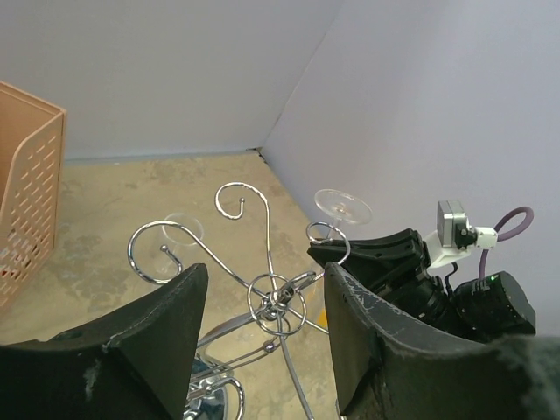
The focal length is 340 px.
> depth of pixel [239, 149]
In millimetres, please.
about 996 mm
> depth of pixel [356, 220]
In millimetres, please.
about 383 mm
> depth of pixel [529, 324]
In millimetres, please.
about 337 mm
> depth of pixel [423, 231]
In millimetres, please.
about 759 mm
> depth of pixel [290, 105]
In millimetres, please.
about 962 mm
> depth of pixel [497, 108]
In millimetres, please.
about 625 mm
